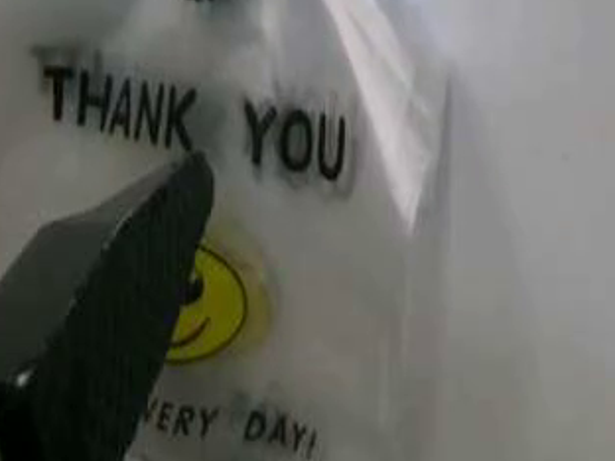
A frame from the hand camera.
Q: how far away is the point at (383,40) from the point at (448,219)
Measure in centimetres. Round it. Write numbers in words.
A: Ten centimetres.
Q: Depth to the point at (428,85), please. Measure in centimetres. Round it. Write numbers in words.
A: Thirty-eight centimetres.
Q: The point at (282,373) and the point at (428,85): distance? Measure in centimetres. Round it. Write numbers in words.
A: Seventeen centimetres.
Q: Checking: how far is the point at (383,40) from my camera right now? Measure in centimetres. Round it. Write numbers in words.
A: Thirty-eight centimetres.
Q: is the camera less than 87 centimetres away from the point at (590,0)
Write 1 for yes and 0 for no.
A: 1
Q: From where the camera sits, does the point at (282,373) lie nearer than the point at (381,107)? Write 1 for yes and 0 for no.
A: 0
